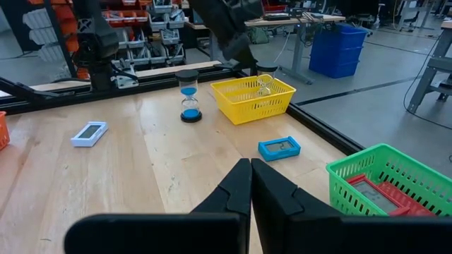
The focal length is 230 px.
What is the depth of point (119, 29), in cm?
186.9
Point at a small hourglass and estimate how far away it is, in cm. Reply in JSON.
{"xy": [187, 75], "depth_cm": 43.6}
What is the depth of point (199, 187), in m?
0.33
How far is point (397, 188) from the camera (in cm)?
29.6
